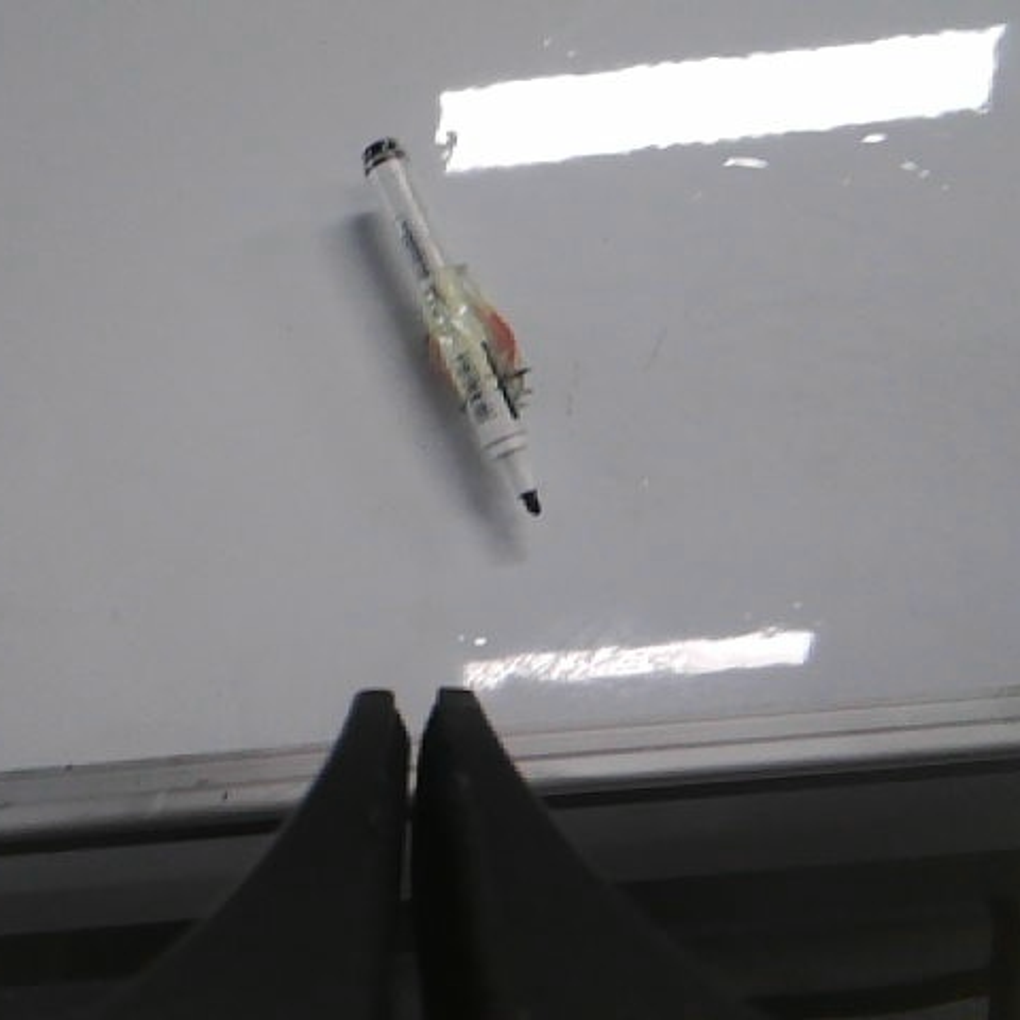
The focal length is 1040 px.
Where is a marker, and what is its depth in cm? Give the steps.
Position in the image: (477, 355)
Endpoints: (366, 149), (526, 446)
Span in the image = √((526 − 366)² + (446 − 149)²) = 337 px
Physical span ≈ 11.3 cm
Distance = focal length × physical span ÷ span in the image = 1040 × 11.3 ÷ 337 = 34.9 cm
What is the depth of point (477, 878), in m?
0.077
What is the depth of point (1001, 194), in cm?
37.8
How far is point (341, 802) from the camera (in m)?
0.088
